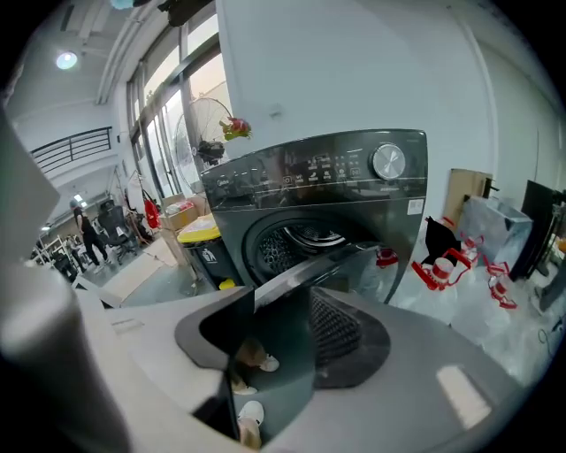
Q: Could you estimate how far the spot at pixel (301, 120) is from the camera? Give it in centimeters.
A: 80.3 cm
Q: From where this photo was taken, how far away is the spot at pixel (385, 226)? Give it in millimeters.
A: 250 mm
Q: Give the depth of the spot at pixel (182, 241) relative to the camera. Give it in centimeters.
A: 71.2 cm
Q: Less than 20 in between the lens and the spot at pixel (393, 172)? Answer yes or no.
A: yes
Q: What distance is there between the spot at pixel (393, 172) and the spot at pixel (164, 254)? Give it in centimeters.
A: 240.2 cm
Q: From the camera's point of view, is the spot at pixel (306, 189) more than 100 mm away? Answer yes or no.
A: yes
